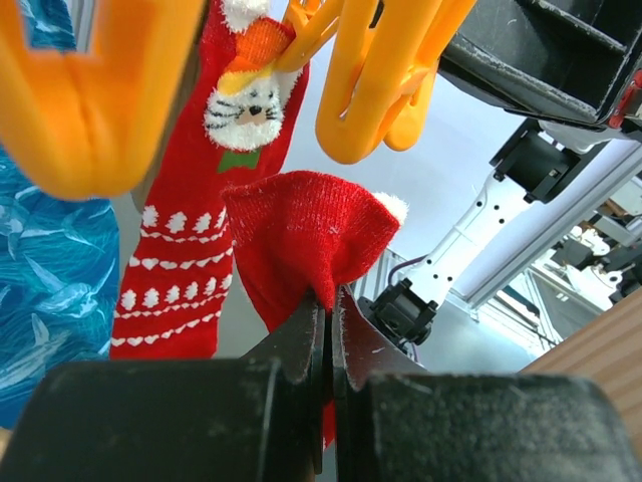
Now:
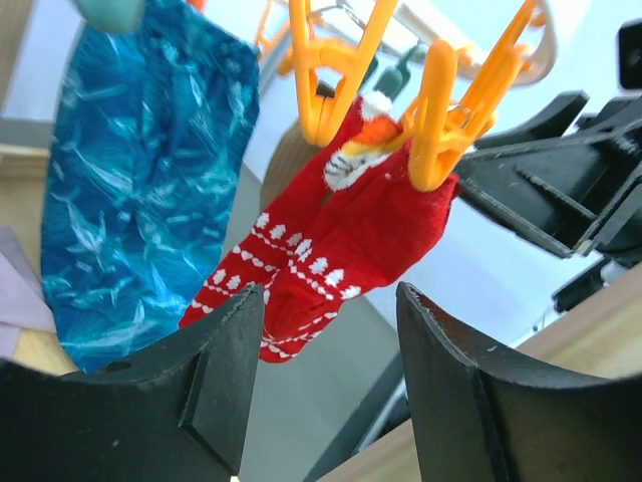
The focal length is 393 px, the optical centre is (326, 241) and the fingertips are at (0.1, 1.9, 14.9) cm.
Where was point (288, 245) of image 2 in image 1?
[198, 232]
